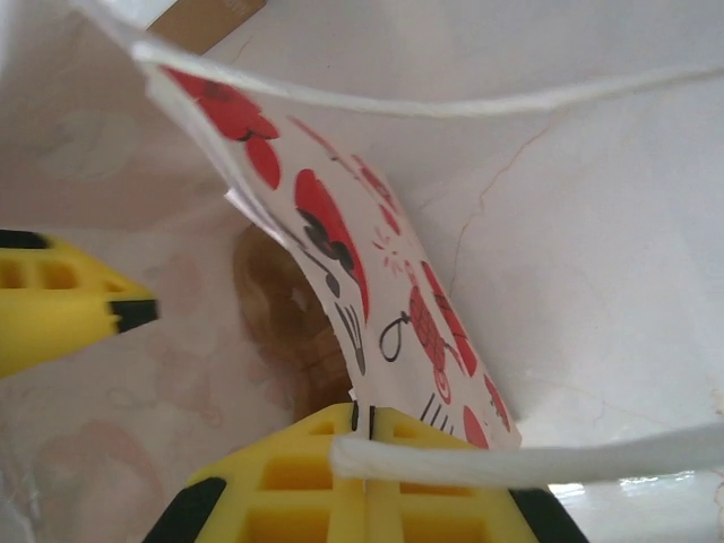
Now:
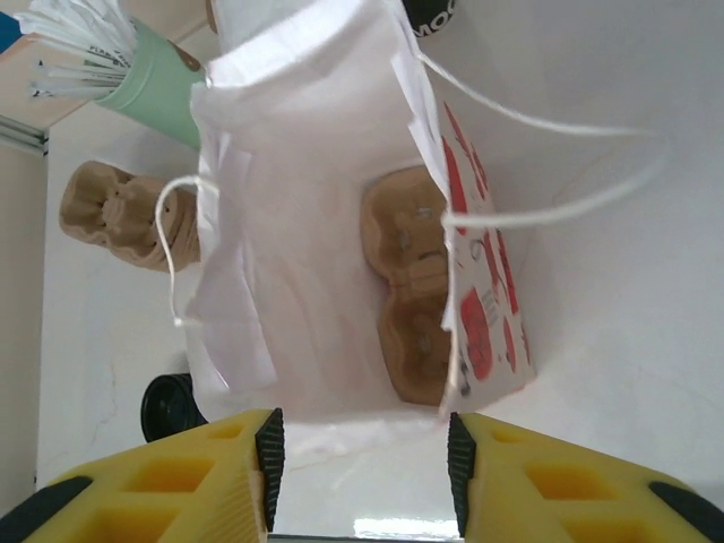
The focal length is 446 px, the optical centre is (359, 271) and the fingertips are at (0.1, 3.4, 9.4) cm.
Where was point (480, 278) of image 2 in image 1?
[406, 386]
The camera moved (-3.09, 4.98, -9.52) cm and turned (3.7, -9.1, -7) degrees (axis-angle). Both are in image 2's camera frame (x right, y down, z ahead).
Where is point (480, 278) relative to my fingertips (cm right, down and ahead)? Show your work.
Same point in image 1: (406, 386)
Lens distortion: small
Corrected for the turn = (406, 386) rotated by (-3.7, 9.1, 7) degrees = (464, 431)
Disparity in y = 431 - 278 = 153 px
Pixels from centre = 431 - 271 = 160 px
Depth = (focal length · move down - pixels from centre · move ahead) / disparity = (446 · 4.98 - 160 · (-9.52)) / 153 = (2221.08 - (-1523.2)) / 153 = 3744.28 / 153 = 24.5 cm
Right of the camera = (x - centre x) · depth / focal length = (480 - 359) · 24.5 / 446 = 6.6 cm
Down from the camera = (y - centre y) · depth / focal length = (278 - 271) · 24.5 / 446 = 0.4 cm
Offset = (right, down, depth) - fingertips = (6.6, 0.4, 24.5) - (0.1, 3.4, 9.4) = (6.5, -3.0, 15.1) cm
Is that point where the fingertips would close? no
